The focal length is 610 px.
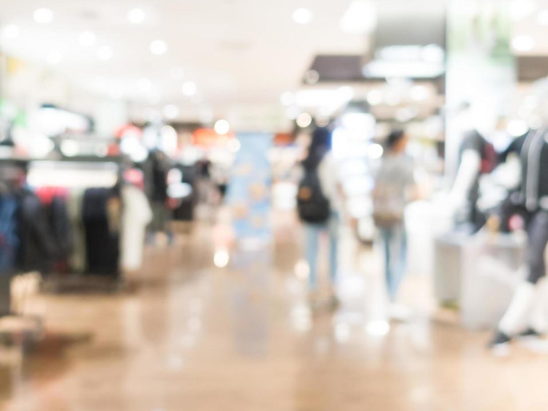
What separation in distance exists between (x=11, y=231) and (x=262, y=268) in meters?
3.92

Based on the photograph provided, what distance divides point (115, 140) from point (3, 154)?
2.05m

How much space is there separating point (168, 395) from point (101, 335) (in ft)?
4.46

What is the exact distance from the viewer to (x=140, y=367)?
3.65 metres

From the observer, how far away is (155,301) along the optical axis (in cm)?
552

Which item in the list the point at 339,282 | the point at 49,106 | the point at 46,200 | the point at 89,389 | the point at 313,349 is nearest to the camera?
the point at 89,389

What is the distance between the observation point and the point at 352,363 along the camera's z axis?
3.86 m

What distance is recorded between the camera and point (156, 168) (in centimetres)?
924

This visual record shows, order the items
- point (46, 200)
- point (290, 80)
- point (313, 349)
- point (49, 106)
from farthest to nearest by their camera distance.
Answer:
1. point (290, 80)
2. point (49, 106)
3. point (46, 200)
4. point (313, 349)

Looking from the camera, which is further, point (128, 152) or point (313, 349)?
point (128, 152)

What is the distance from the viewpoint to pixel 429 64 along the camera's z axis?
695 centimetres

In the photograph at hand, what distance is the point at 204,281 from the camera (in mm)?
6540

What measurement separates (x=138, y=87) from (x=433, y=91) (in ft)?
24.6

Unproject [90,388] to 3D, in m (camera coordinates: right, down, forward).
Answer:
(-0.98, 0.98, 3.27)

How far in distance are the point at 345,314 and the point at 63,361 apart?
93.7 inches

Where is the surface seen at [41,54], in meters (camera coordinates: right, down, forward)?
(-4.16, -2.70, 10.70)

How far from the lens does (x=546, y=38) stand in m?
10.0

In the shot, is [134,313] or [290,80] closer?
[134,313]

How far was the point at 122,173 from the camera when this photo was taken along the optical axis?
5.71 meters

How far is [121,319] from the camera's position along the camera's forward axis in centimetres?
481

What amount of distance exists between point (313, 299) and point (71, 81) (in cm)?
1070

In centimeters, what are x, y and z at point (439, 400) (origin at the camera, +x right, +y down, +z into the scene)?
(85, 100, 325)

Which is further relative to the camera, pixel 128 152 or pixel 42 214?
pixel 128 152
